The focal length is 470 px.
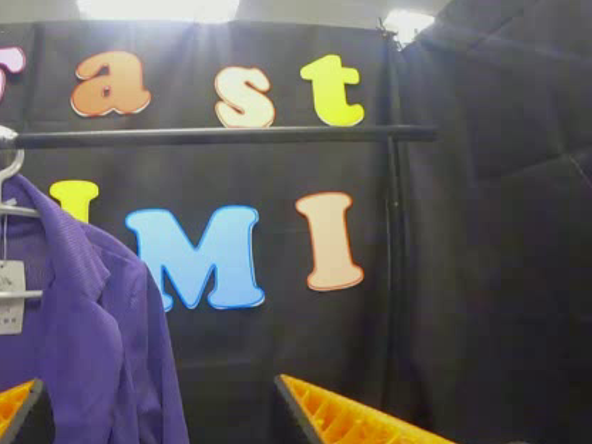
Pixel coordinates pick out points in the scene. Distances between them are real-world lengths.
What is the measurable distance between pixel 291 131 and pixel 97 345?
0.989 ft

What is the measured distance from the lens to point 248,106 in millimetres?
1251

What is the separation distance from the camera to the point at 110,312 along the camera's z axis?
0.45 meters

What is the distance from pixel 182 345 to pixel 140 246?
0.972 ft

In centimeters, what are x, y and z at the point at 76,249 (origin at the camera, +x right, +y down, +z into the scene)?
(-20.8, 3.4, 40.3)

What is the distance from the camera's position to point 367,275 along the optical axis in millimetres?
1193

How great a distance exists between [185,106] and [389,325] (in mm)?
867

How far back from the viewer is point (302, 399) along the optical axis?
0.462 ft

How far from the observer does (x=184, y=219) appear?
1.13m

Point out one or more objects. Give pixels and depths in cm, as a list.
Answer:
- rail (103, 140): 39.8 cm

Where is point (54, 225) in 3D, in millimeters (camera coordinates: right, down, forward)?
(-226, 8, 390)

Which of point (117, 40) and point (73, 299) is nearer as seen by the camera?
point (73, 299)

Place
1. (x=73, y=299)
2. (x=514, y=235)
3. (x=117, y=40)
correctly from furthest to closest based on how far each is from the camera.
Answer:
1. (x=117, y=40)
2. (x=514, y=235)
3. (x=73, y=299)

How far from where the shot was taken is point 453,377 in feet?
3.18

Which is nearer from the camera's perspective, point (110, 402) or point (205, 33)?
point (110, 402)

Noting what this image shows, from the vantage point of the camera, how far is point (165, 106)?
118.7cm

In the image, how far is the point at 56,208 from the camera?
15.70 inches

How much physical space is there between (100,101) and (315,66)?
0.66m
